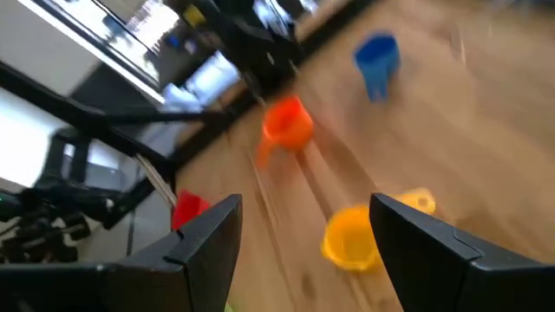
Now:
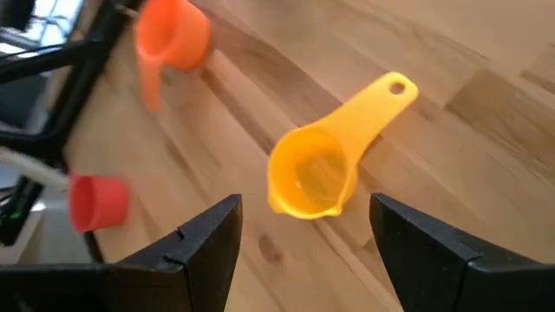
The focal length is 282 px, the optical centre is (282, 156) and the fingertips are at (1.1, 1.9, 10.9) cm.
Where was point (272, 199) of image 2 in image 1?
[323, 247]
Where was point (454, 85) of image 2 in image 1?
[462, 209]
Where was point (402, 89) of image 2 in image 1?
[426, 204]
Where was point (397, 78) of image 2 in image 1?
[424, 194]
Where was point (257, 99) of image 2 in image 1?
[330, 181]
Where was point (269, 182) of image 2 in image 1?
[323, 237]
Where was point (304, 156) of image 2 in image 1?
[352, 229]
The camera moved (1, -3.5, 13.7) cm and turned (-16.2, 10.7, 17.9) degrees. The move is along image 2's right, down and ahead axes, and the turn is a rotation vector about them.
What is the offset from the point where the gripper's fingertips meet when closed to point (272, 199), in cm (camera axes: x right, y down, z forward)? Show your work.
Same point in image 1: (323, 247)
Lens distortion: small
Corrected for the turn = (323, 247) rotated by (16.2, -10.7, -17.9) degrees = (282, 157)
Shift in y = 157 - 199 = -42 px
Pixels from centre = 157 - 156 = 1 px
Depth = (focal length × move down - pixels from centre × move ahead) / shift = (282 × (-3.5) - 1 × 13.7) / (-42) = (-987 - 13.7) / (-42) = -1000.7 / (-42) = 23.8 cm
Right of the camera = (x - centre x) × depth / focal length = (272 - 282) × 23.8 / 282 = -0.8 cm
Down from the camera = (y - centre y) × depth / focal length = (199 - 156) × 23.8 / 282 = 3.6 cm
From the fingertips = (right, down, depth) - fingertips = (-0.8, 3.6, 23.8) - (1.1, 1.9, 10.9) = (-1.9, 1.7, 12.9) cm
Is that point where the fingertips would close? no
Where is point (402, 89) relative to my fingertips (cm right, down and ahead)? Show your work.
Same point in image 1: (426, 204)
Lens distortion: small
Corrected for the turn = (426, 204) rotated by (16.2, -10.7, -17.9) degrees = (362, 88)
Shift in x = 362 - 402 = -40 px
Pixels from centre = 362 - 282 = 80 px
Depth = (focal length × move right - pixels from centre × move ahead) / shift = (282 × 1 - 80 × 13.7) / (-40) = (282 - 1096) / (-40) = -814 / (-40) = 20.4 cm
Right of the camera = (x - centre x) × depth / focal length = (402 - 282) × 20.4 / 282 = 8.7 cm
Down from the camera = (y - centre y) × depth / focal length = (89 - 156) × 20.4 / 282 = -4.8 cm
From the fingertips = (right, down, depth) - fingertips = (8.7, -4.8, 20.4) - (1.1, 1.9, 10.9) = (7.6, -6.7, 9.5) cm
Is that point where the fingertips would close? no
